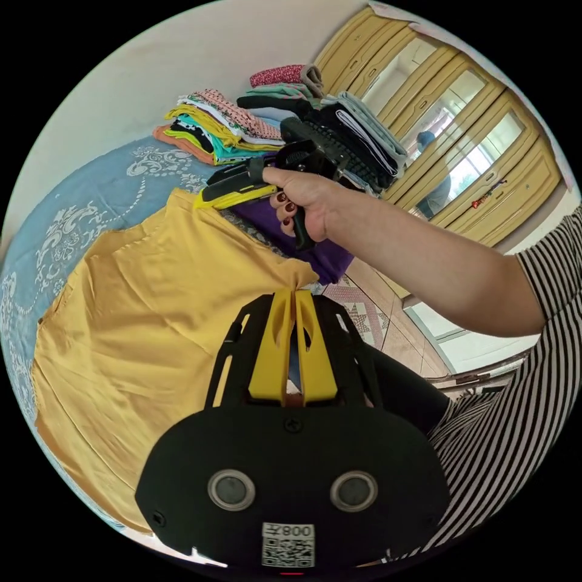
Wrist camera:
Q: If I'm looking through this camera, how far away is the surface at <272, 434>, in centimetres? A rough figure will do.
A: 4
